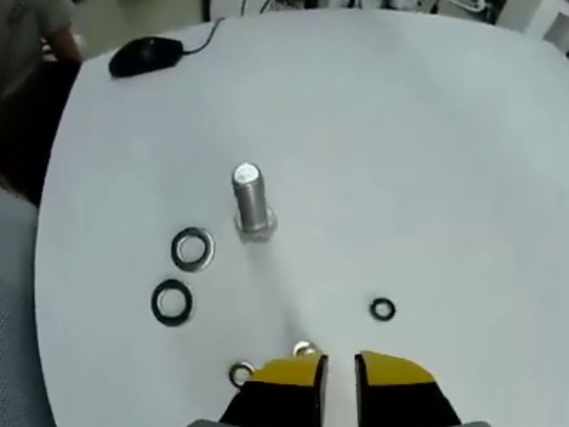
Q: Need depth of the spot at column 489, row 83 from the camera. I need it in cm. Number only.
A: 35.5
Q: Okay, the spot at column 350, row 164 versus the spot at column 262, row 320: which one's closer to the camera?
A: spot at column 262, row 320
Q: dist the spot at column 350, row 164 to the spot at column 196, row 330 in cm? Number only.
A: 19.1
Q: Is the spot at column 402, row 60 farther from the camera than the spot at column 563, row 359? Reply YES or NO.
A: YES
